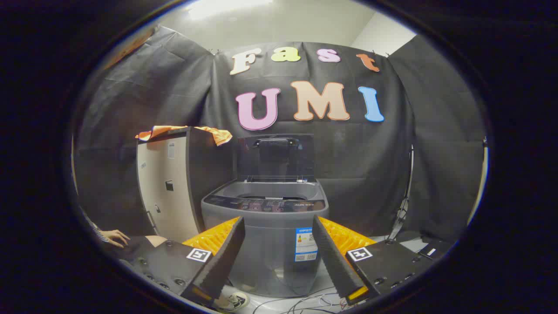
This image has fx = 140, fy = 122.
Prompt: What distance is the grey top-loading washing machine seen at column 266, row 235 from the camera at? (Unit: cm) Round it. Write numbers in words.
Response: Thirty-two centimetres.

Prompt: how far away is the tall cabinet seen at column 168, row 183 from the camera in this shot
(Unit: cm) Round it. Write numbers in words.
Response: Thirty-seven centimetres.

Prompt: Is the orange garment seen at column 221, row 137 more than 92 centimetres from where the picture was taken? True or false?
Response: False.

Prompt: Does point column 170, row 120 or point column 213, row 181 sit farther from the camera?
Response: Point column 170, row 120.

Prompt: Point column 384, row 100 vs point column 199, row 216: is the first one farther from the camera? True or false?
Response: True.

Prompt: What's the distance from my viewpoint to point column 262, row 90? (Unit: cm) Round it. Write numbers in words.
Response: Seventy-eight centimetres.

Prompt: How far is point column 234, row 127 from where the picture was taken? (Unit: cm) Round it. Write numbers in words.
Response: Eighty-four centimetres.

